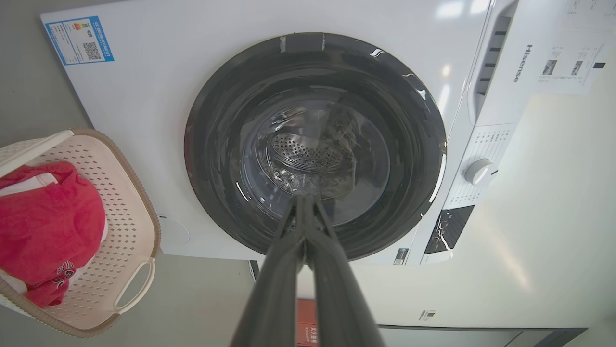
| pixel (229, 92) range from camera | 392 mm |
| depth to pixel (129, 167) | 430 mm |
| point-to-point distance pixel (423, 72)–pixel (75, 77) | 617 mm |
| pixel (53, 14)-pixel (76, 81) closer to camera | pixel (53, 14) |
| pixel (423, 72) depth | 371 mm |
